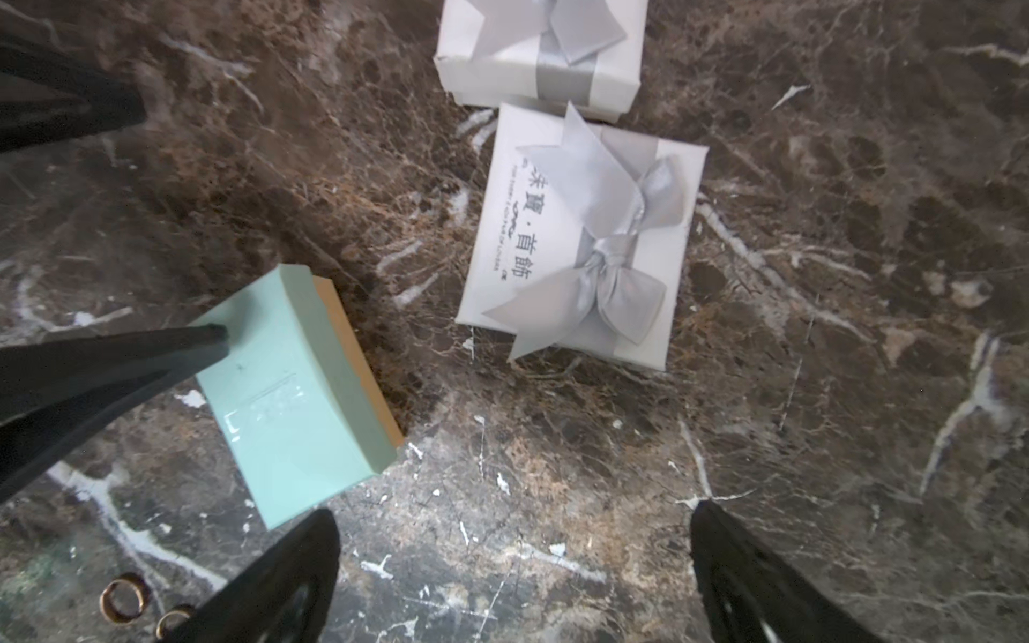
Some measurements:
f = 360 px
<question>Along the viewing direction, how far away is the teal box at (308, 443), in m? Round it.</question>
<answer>I'd estimate 0.13 meters.</answer>
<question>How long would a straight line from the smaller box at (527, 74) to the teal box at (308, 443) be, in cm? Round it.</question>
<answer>Best guess: 15 centimeters.</answer>
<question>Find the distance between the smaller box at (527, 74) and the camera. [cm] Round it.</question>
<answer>The depth is 13 centimeters.</answer>
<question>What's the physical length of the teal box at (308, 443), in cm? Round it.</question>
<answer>My estimate is 8 centimeters.</answer>
